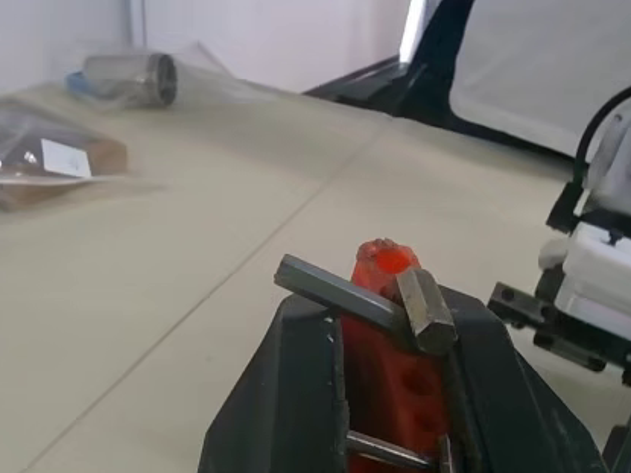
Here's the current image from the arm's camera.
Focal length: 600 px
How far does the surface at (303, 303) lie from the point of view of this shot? about 3 in
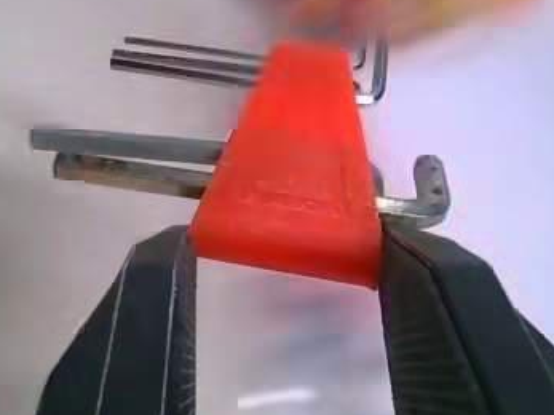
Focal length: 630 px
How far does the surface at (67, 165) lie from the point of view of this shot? about 5 in
